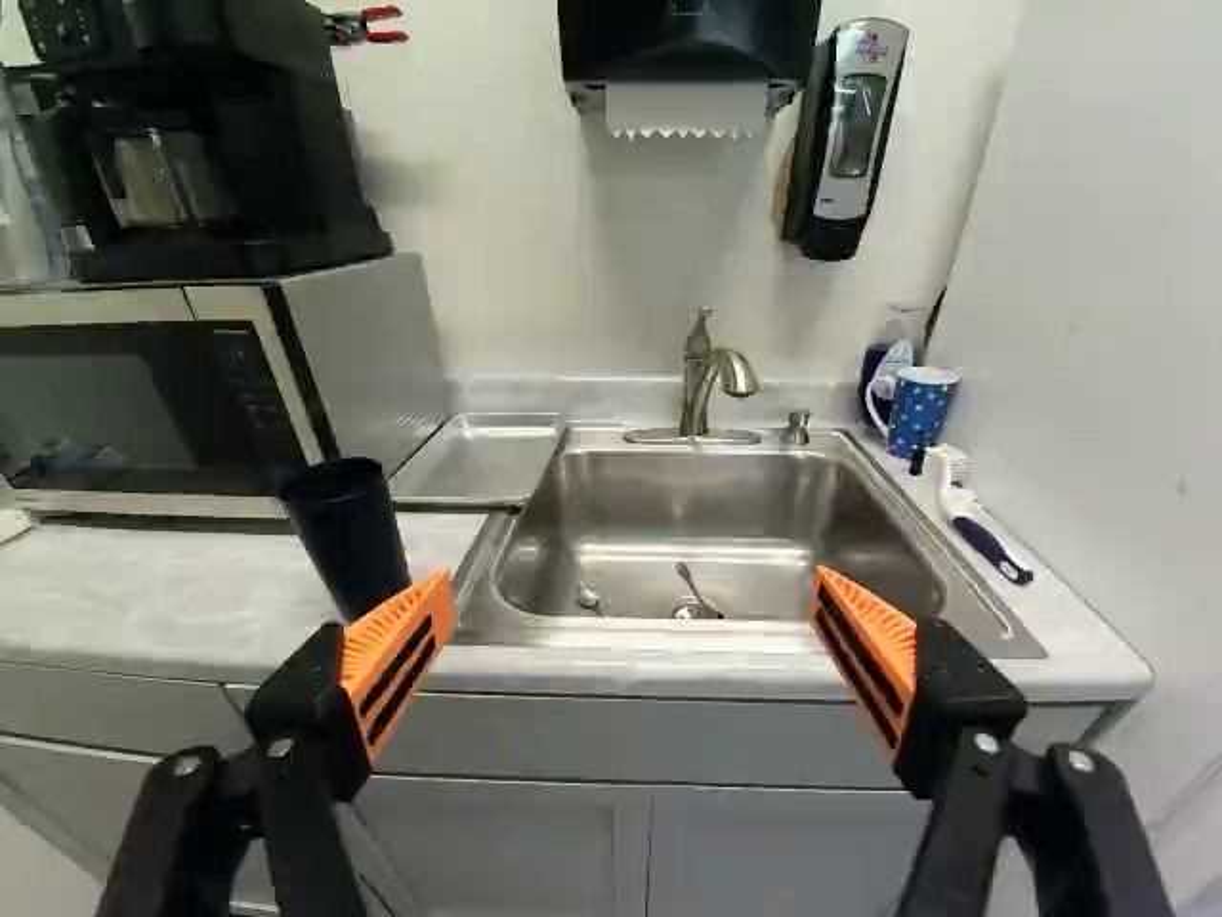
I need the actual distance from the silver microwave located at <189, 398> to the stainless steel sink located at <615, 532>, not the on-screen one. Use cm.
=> 64.1
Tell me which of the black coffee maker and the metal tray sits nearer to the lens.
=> black coffee maker
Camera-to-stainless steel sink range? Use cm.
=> 88.8
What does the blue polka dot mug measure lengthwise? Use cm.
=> 13.3
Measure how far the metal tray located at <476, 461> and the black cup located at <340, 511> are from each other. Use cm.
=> 39.5
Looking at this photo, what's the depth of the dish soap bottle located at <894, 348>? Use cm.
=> 79.1
